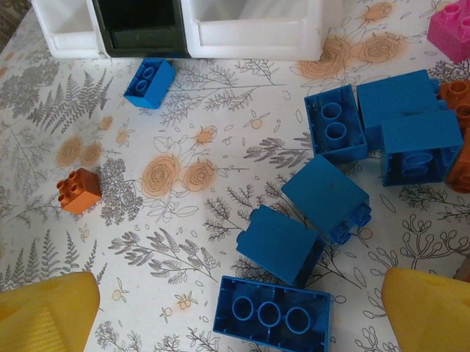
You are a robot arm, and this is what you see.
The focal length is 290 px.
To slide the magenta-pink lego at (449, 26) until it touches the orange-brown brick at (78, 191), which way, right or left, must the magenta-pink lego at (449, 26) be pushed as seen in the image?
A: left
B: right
A: left
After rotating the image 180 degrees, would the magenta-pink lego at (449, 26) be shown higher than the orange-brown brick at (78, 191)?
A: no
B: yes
A: no
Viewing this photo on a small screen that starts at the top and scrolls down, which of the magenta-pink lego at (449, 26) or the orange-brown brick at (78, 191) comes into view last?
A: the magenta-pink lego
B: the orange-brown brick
B: the orange-brown brick
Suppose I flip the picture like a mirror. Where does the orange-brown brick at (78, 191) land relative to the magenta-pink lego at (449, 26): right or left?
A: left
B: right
B: right
